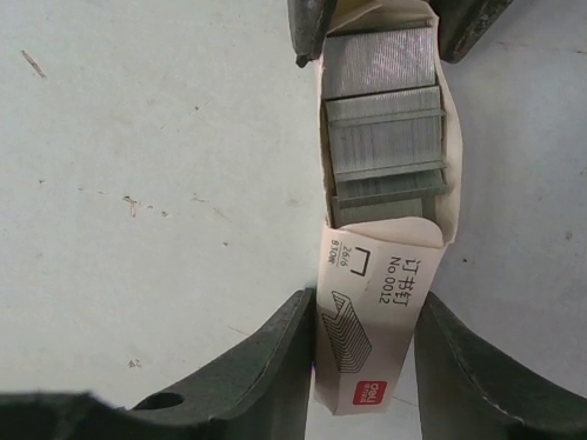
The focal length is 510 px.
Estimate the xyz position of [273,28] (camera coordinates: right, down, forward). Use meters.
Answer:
(-0.004, -0.044, 0.120)

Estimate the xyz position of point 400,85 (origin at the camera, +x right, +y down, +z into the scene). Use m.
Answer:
(0.023, -0.029, 0.108)

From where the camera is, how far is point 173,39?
12.4 cm

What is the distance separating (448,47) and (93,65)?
83 mm

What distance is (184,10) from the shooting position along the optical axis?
0.396 feet

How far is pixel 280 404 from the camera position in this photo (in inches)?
3.37

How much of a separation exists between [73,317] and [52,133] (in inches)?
2.31

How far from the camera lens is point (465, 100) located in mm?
120

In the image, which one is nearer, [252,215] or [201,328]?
[252,215]

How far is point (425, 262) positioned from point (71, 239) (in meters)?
0.099

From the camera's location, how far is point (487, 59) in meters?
0.115

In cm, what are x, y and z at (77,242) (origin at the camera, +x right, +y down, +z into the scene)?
(-6.0, 0.7, 15.3)

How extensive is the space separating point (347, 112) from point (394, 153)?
0.045 ft

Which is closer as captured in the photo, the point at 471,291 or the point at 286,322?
the point at 286,322

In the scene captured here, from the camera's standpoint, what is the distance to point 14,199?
149 millimetres

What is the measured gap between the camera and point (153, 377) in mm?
174

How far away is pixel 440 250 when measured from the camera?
0.383 ft

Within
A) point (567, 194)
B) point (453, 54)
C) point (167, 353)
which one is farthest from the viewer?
point (167, 353)

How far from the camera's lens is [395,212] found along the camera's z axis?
117 mm

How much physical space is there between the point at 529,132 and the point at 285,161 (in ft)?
0.205

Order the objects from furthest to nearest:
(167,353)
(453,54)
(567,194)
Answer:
(167,353) > (567,194) > (453,54)

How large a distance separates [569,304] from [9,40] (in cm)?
16.2
